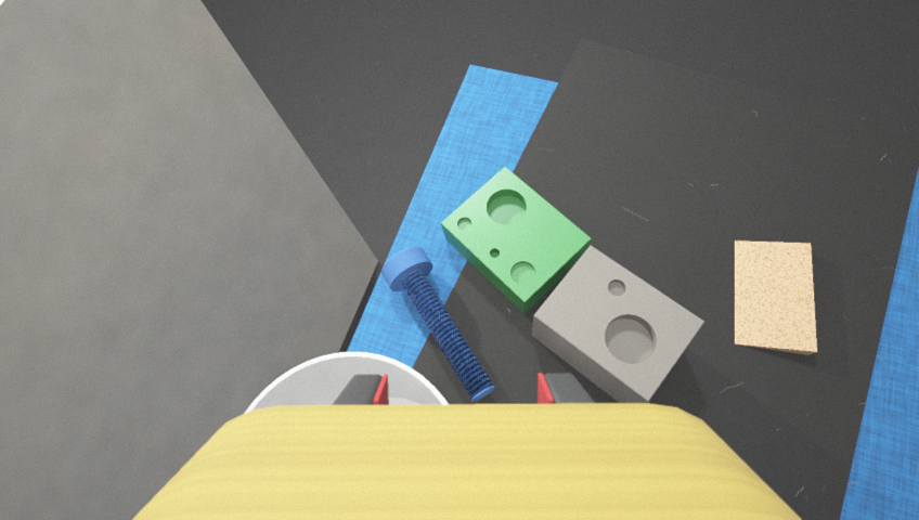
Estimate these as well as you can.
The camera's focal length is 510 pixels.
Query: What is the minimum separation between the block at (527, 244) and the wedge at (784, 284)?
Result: 11 cm
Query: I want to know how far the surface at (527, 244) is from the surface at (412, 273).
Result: 9 cm
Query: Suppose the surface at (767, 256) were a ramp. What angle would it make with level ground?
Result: 13 degrees
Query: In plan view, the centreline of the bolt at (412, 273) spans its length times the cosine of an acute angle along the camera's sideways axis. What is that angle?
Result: 59 degrees
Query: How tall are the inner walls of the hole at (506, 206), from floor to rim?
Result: 1 cm
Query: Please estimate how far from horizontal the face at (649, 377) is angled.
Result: 0 degrees
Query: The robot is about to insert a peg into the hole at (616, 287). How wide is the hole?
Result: 1 cm
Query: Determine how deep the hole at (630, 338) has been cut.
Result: 1 cm
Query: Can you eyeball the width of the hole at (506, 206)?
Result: 3 cm
